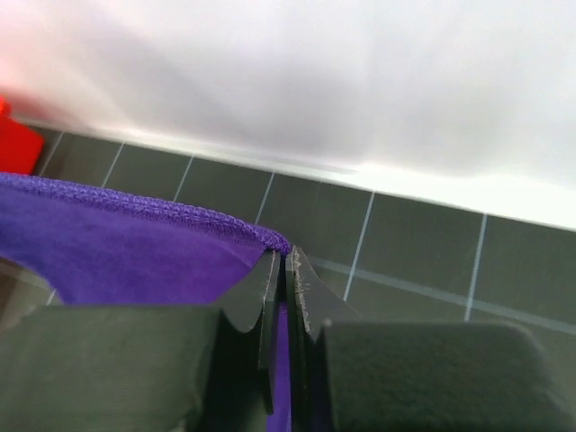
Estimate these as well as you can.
Of the spot at (195, 27) and the spot at (338, 118), is the latter farther from the camera? Yes.
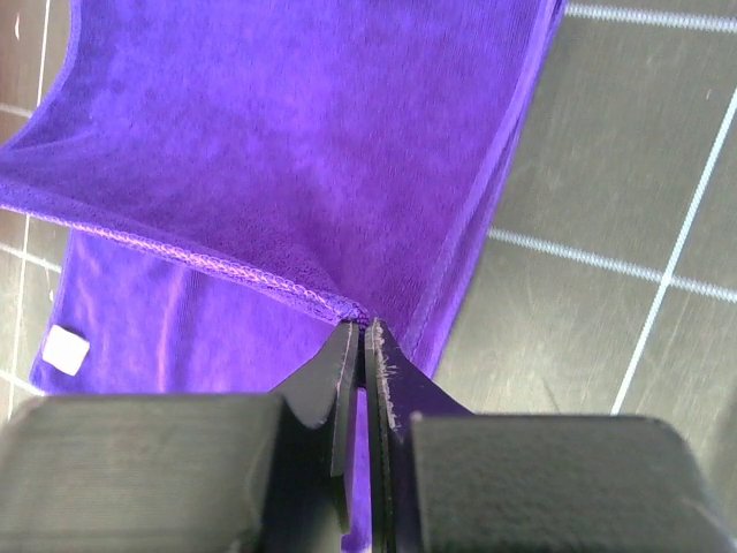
Of the spot at (143, 340) and the spot at (483, 190), is the latter farther from the camera? No.
